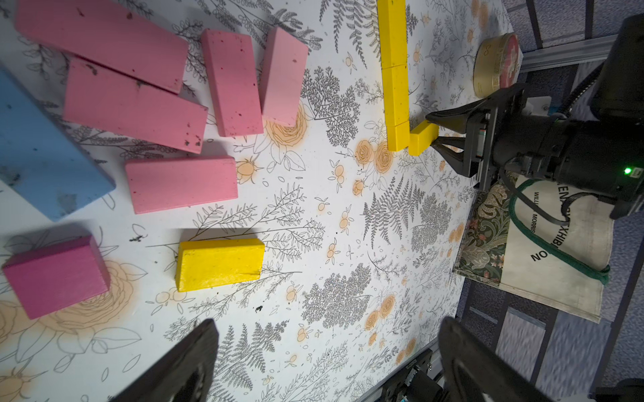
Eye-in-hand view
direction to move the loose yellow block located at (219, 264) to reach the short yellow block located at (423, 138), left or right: right
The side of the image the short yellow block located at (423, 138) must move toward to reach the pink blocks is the left.
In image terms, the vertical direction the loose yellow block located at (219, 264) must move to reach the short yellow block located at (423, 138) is up.
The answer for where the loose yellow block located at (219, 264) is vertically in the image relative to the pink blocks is down.
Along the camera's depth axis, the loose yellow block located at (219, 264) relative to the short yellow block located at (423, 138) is closer.
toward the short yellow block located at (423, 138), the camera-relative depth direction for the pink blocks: farther
